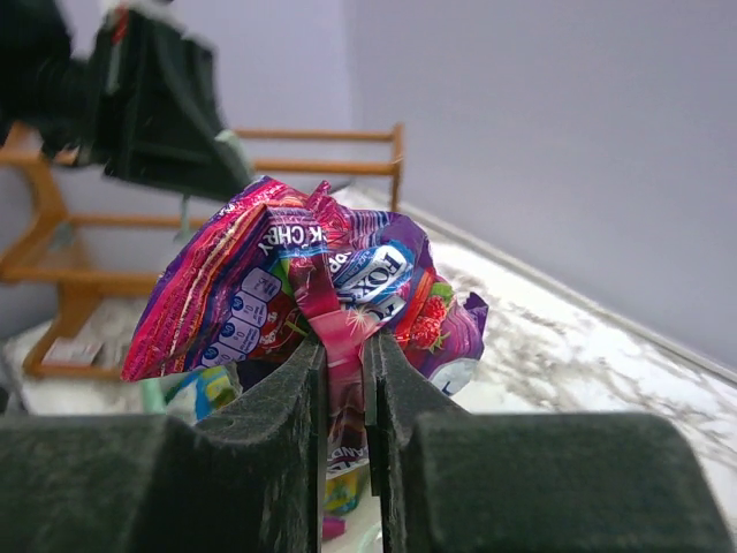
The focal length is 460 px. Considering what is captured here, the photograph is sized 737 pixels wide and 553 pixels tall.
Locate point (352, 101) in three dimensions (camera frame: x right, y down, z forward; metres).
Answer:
(-0.038, -0.379, 0.970)

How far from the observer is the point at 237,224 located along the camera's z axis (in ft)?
0.397

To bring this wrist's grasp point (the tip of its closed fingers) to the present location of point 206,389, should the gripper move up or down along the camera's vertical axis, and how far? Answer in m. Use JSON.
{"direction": "down", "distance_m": 0.074}

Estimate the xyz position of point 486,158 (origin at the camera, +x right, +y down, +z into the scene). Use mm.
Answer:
(203, -211, 795)

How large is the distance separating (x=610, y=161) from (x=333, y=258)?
64.6cm

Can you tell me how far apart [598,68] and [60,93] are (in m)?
0.618

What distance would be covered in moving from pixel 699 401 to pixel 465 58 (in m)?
0.613

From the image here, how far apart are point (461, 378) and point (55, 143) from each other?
0.313m

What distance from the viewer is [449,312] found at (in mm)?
154

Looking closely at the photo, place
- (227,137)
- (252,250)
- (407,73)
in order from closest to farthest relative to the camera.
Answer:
(252,250) < (227,137) < (407,73)

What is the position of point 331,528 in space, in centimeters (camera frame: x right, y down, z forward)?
(-3.2, 20.2, 36.5)

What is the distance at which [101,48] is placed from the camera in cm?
25.5

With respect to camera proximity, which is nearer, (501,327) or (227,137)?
(227,137)

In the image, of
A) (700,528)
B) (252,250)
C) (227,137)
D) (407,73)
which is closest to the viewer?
(700,528)

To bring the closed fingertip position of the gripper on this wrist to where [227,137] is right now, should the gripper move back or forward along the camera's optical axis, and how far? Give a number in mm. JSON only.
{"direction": "forward", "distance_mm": 118}

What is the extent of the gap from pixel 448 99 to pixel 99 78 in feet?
2.117

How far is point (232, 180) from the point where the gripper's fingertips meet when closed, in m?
0.158

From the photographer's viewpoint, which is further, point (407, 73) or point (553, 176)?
point (407, 73)

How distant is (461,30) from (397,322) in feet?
2.371

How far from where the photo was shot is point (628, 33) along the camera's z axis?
561 mm

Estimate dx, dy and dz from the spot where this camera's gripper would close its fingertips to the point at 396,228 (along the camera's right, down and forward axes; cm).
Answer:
(1.6, -3.5, 0.4)

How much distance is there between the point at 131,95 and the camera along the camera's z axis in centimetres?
25.6

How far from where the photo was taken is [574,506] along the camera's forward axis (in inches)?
1.20

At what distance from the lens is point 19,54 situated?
27.2 cm

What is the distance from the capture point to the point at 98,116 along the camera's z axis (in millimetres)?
257

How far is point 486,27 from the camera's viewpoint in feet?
2.250

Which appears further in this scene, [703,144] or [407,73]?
[407,73]
